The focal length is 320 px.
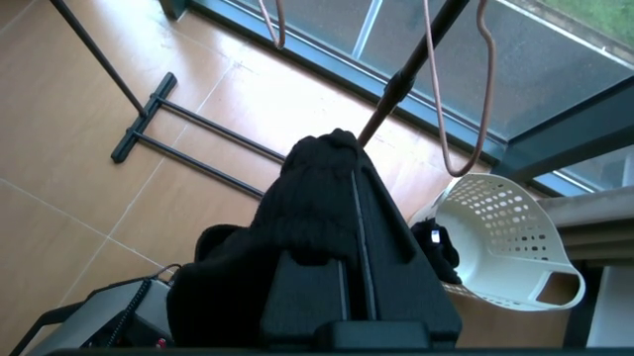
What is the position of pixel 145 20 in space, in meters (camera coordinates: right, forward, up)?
(-0.689, 1.289, 0.649)

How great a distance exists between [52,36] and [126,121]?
0.470 metres

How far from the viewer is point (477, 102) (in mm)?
1205

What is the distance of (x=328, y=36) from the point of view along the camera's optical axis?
4.107ft

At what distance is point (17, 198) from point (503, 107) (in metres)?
1.723

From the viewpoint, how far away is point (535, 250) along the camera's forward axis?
3.278ft

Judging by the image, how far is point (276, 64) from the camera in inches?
51.99

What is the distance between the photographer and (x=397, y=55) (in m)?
1.182

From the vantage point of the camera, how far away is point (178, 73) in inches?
49.22

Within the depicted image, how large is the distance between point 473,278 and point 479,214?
0.235 meters

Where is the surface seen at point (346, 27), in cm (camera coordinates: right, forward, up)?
(11.4, 116.8, 55.9)

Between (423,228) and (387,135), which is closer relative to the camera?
(423,228)

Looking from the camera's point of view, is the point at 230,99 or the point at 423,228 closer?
the point at 423,228

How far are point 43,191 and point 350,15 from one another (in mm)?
1215

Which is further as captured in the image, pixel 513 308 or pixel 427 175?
pixel 427 175

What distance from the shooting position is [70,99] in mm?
1173

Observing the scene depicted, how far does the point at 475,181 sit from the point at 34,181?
57.65 inches

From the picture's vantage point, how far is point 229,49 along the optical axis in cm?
130.9

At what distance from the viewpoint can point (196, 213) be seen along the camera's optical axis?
113.0cm

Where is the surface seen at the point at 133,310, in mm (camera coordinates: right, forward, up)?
(-462, 808, -331)

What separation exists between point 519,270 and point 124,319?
3.801ft
